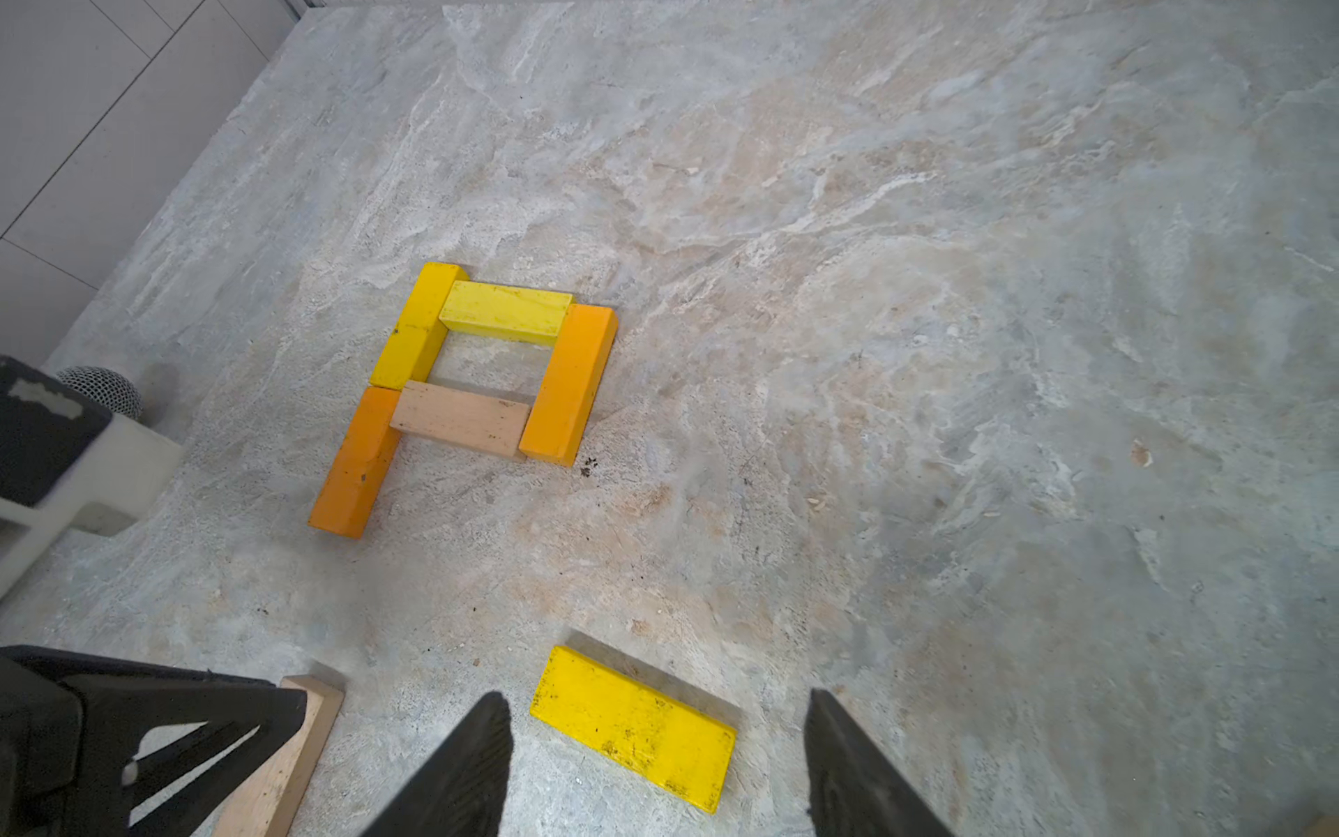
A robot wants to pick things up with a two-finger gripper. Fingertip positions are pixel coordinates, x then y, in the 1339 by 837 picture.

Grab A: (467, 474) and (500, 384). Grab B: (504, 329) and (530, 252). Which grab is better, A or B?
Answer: A

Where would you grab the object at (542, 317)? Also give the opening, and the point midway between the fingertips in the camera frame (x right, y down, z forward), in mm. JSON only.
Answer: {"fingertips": [[431, 465], [494, 384]], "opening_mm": 60, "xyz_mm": [-116, -11, 295]}

